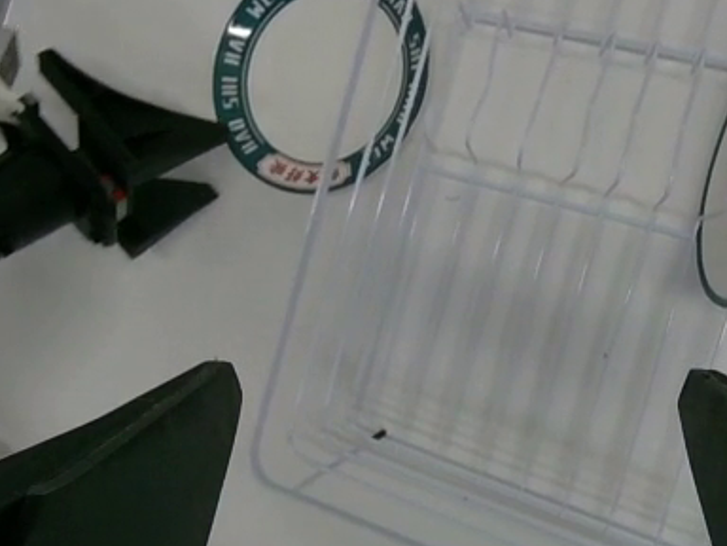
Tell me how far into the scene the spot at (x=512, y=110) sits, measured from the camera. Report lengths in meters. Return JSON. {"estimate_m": 0.505}
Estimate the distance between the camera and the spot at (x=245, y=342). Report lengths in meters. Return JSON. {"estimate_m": 0.590}
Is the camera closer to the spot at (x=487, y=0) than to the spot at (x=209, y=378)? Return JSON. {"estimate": false}
